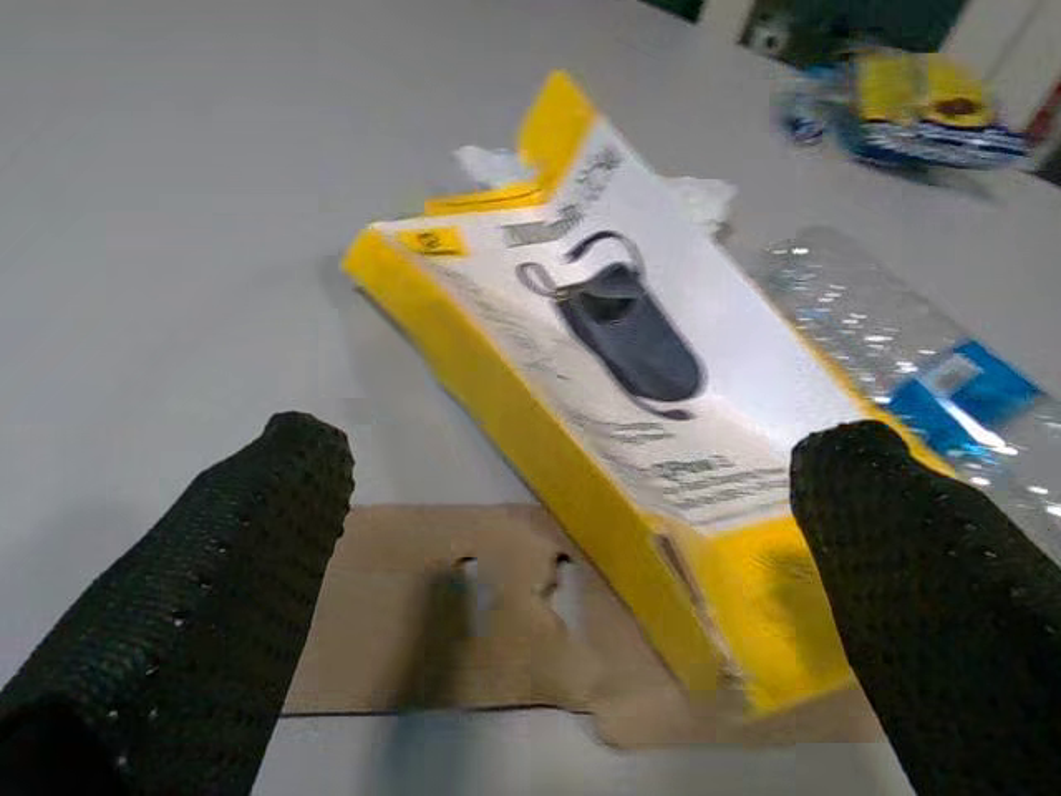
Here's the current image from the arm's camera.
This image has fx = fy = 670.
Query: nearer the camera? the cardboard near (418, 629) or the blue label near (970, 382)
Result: The nearer one is the cardboard.
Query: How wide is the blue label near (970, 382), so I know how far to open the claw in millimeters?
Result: 22 millimeters wide.
